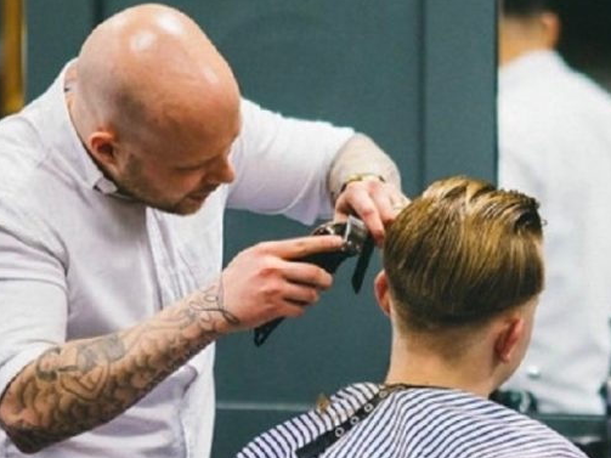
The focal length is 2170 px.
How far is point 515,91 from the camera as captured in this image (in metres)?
5.14

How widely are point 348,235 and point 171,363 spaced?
0.31 metres

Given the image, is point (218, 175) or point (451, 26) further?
point (451, 26)

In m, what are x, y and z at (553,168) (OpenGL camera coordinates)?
(0.59, 0.15, -5.21)

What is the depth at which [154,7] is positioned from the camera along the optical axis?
3228mm

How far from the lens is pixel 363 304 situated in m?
4.32

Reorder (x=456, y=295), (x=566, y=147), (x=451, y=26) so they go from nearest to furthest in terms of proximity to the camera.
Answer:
1. (x=456, y=295)
2. (x=451, y=26)
3. (x=566, y=147)

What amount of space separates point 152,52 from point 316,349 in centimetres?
134

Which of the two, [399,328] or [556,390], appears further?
[556,390]

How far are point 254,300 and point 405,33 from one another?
55.5 inches

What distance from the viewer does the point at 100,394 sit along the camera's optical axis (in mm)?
3119

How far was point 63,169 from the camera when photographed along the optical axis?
329 centimetres

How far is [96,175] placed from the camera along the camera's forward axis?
3265 mm

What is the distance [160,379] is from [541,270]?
58 cm

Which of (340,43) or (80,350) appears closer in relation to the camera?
(80,350)

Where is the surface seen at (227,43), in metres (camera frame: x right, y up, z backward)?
(-0.15, 0.37, -4.32)

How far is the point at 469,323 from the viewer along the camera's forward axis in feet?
9.62

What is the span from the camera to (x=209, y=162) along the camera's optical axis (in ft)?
10.4

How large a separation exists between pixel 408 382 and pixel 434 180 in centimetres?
134

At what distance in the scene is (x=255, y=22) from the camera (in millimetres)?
4325

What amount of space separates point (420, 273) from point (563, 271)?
2414 millimetres

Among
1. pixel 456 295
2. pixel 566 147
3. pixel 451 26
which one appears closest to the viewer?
pixel 456 295

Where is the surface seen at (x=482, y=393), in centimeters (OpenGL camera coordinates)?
(24, -23, -298)
